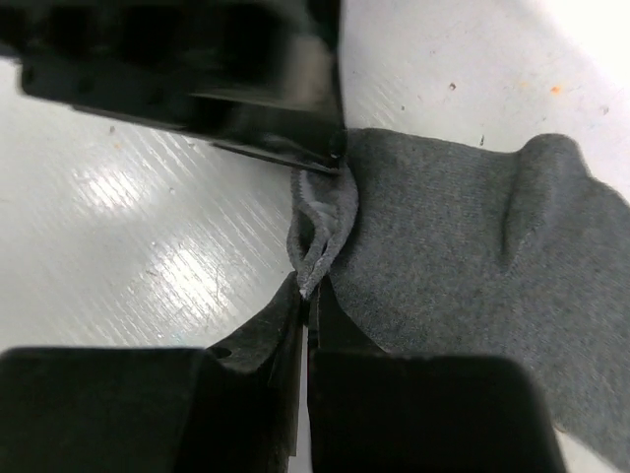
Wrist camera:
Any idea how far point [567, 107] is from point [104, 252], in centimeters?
20.0 centimeters

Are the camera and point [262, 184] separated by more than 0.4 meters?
no

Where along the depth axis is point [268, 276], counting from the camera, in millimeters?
155 millimeters

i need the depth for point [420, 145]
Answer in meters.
0.156 meters

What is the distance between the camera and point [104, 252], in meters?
0.155 meters

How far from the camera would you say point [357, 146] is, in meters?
0.155 meters

